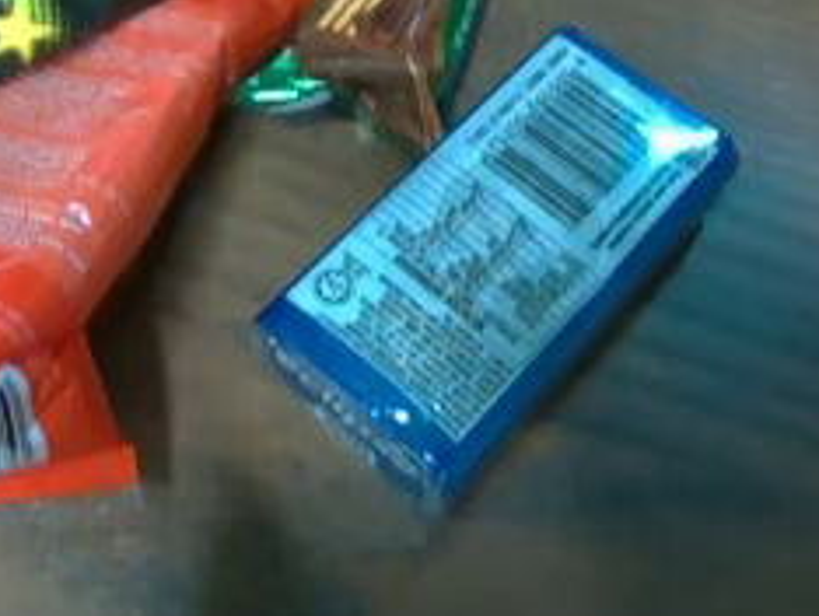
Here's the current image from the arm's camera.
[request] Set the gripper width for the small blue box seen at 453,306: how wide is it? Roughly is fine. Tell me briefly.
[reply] About 0.04m across.
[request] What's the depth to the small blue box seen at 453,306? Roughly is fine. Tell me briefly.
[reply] It's roughly 0.17m from the lens.
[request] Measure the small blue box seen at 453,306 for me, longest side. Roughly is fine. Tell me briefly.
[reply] close to 0.08m
